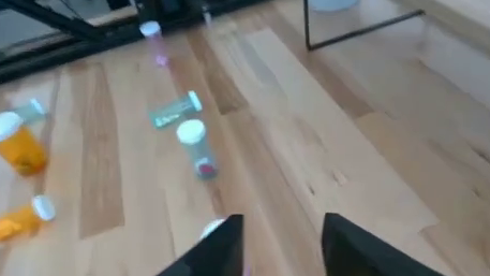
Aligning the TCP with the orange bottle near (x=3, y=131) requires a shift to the left.
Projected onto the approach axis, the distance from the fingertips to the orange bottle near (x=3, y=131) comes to 270 millimetres.
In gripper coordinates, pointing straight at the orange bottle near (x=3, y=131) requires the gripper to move down.
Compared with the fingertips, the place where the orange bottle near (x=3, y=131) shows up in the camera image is higher.
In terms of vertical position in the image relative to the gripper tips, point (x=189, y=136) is further up.
